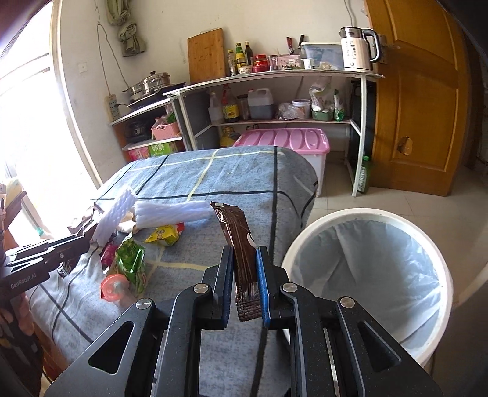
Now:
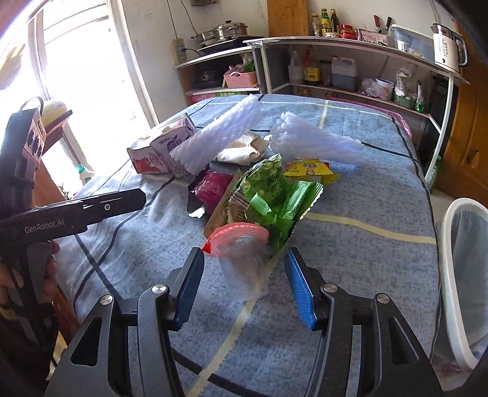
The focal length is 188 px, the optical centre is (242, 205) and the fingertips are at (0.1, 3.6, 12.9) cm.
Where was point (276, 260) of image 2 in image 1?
[142, 296]
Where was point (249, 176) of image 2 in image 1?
[118, 249]
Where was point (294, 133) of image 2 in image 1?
[143, 214]
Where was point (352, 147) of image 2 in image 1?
[196, 207]
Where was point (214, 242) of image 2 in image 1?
[104, 288]
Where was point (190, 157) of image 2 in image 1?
[97, 236]
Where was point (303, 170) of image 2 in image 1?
[155, 236]
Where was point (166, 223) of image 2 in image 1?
[94, 278]
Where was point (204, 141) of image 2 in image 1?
[103, 225]
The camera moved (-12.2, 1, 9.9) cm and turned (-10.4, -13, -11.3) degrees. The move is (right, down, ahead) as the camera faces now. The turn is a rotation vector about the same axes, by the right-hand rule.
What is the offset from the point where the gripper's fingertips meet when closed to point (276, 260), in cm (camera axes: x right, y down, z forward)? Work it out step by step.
Same point in image 1: (142, 296)
Lens distortion: too large to triangulate
Depth: about 13.9 cm
Right of the camera: about 2.6 cm
Down from the camera: about 4.2 cm
Offset = (right, down, depth) - fingertips = (2.6, 4.2, 13.9) - (0.1, 3.6, 12.9) = (2.5, 0.6, 1.0) cm
Would the fingertips close on that exact spot? maybe
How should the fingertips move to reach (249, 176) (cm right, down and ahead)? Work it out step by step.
Same point in image 1: (118, 249)
Lens distortion: too large to triangulate
Depth: about 14.0 cm
Right of the camera = (x - centre x) * depth / focal length = (249 - 242) * 14.0 / 188 = 0.5 cm
Down from the camera = (y - centre y) * depth / focal length = (176 - 205) * 14.0 / 188 = -2.2 cm
Offset = (right, down, depth) - fingertips = (0.5, -2.2, 14.0) - (0.1, 3.6, 12.9) = (0.4, -5.8, 1.1) cm
Would the fingertips close on that exact spot? no
